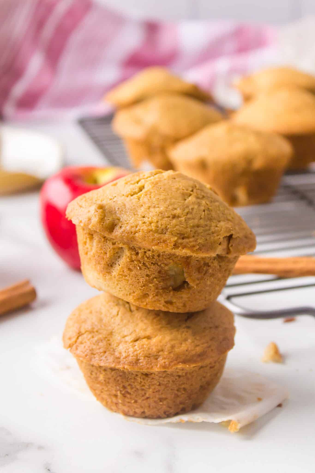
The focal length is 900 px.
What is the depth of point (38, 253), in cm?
51.9
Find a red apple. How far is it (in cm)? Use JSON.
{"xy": [62, 198], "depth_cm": 48.9}
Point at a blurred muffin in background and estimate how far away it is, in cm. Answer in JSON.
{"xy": [234, 162], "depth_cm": 55.3}
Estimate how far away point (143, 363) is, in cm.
33.4
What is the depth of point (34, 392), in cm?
36.7
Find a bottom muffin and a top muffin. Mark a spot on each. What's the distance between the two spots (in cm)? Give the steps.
Bottom muffin: at (148, 355), depth: about 33.5 cm
Top muffin: at (164, 215), depth: about 32.6 cm
Difference across the image: about 5.2 cm
Depth difference = 33.5 - 32.6 = 0.9 cm
Total distance = sqrt(difference across the image^2 + depth difference^2) = sqrt(5.2^2 + 0.9^2) = 5.3 cm
